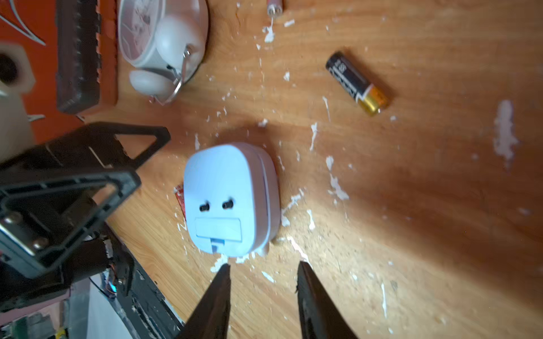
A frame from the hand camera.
I'm aiming for the loose black battery at 357,84: left or right from here?
right
Gripper vs the loose black battery at 357,84 in the camera picture: move up or move down to point straight at it?
up
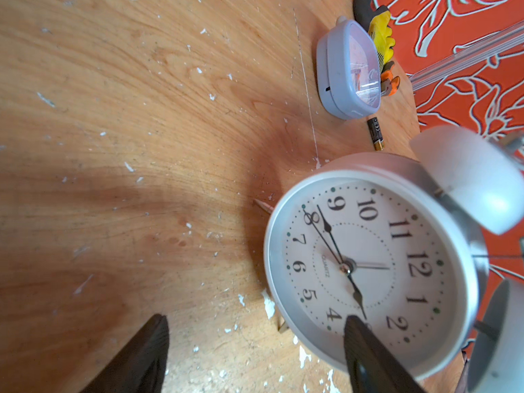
I'm aiming for the pale square clock at 349,68: left or right from here?
right
Gripper vs the pale square clock at 349,68 in the camera picture: move up or move down to point straight at it?
up
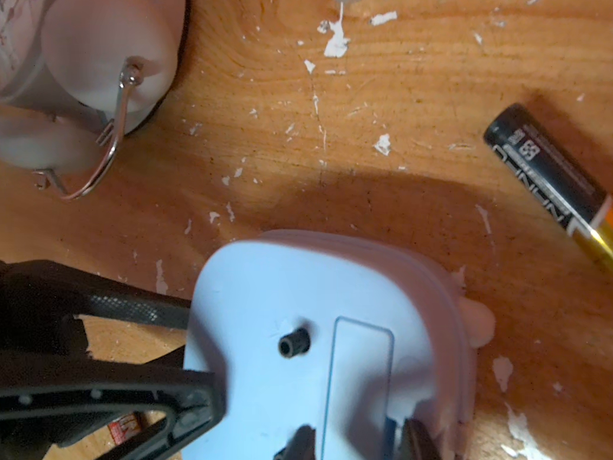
I'm aiming for the battery at 567,187: left or right from here?
right
Gripper vs the battery at 567,187 in the camera picture: move up or move down to point straight at it?
up
